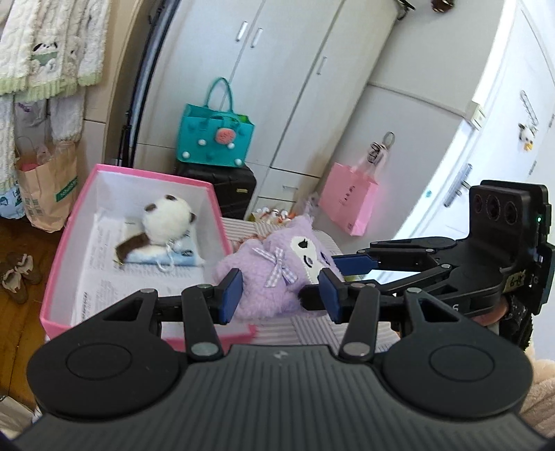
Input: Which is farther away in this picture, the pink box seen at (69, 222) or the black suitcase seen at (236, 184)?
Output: the black suitcase
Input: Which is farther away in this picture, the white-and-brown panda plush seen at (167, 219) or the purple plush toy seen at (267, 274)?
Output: the white-and-brown panda plush
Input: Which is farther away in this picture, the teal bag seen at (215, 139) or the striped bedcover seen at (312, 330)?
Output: the teal bag
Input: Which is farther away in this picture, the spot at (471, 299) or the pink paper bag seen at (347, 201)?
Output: the pink paper bag seen at (347, 201)
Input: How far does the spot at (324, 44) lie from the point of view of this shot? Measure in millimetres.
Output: about 1051 millimetres
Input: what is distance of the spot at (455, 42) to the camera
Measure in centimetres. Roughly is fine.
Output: about 75 centimetres
